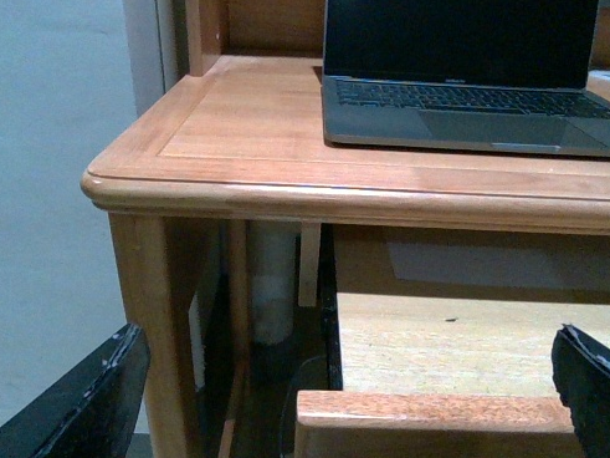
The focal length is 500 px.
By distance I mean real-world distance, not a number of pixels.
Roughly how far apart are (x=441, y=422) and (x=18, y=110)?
1.903ft

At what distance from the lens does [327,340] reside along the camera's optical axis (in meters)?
0.335

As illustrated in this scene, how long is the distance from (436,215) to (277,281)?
0.681 m

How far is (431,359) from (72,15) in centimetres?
50.7

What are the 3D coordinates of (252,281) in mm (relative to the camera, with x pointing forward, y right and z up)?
(971, -102, -104)

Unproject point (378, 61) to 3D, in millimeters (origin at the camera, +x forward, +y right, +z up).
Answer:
(569, 84, 190)

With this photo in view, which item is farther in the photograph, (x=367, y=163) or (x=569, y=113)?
(x=569, y=113)

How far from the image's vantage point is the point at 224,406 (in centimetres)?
98.9

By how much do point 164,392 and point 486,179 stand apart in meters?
0.310

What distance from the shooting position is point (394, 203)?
0.318 m

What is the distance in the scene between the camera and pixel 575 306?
350 millimetres

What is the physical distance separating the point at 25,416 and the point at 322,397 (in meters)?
0.177

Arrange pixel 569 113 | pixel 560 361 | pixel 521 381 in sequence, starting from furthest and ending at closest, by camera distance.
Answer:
pixel 569 113 > pixel 521 381 > pixel 560 361

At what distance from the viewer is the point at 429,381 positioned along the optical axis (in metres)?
0.277

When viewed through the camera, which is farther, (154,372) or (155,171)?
(154,372)

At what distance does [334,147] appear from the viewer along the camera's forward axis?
1.289 feet

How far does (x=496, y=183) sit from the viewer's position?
338 millimetres

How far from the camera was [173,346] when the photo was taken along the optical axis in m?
0.400

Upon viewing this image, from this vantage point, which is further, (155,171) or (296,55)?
(296,55)

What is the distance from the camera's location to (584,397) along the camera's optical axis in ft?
0.290

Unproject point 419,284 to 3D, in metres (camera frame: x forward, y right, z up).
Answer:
(0.366, 0.085, -0.041)

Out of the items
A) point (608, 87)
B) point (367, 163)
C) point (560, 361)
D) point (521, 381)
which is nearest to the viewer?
point (560, 361)

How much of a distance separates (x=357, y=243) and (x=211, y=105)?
0.663 ft
